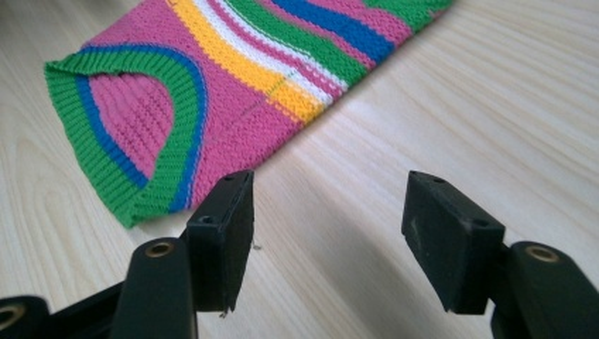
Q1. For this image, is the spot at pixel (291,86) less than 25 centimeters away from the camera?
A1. Yes

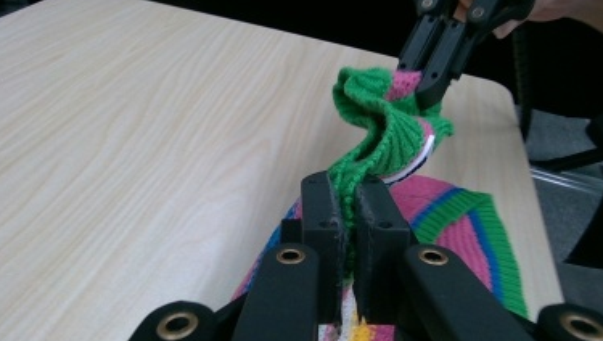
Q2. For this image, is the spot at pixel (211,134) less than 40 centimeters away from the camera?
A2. Yes

